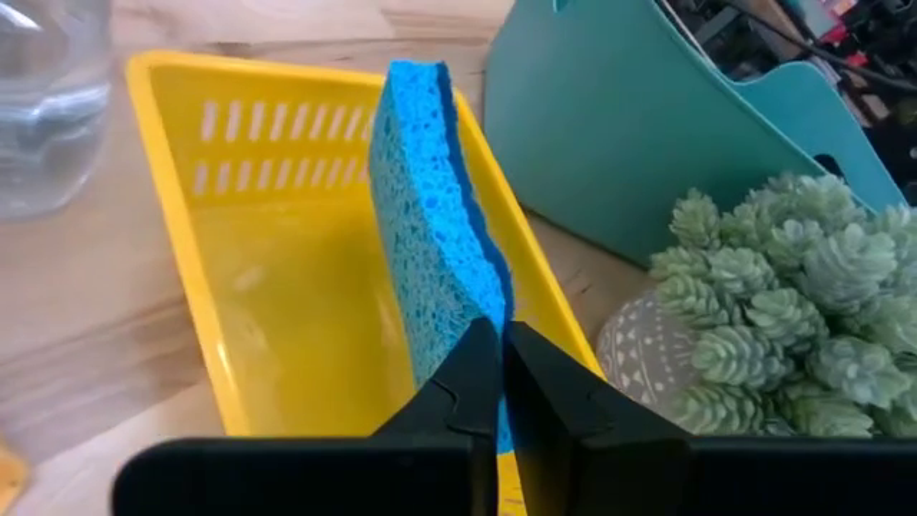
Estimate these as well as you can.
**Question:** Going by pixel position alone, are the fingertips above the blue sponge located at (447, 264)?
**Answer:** nope

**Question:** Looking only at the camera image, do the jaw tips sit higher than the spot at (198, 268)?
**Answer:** nope

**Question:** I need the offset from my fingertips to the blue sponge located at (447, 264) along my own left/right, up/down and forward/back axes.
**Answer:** left by 13 mm, up by 18 mm and forward by 6 mm

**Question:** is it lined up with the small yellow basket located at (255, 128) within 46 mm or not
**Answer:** nope

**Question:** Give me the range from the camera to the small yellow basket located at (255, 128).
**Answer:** roughly 149 mm

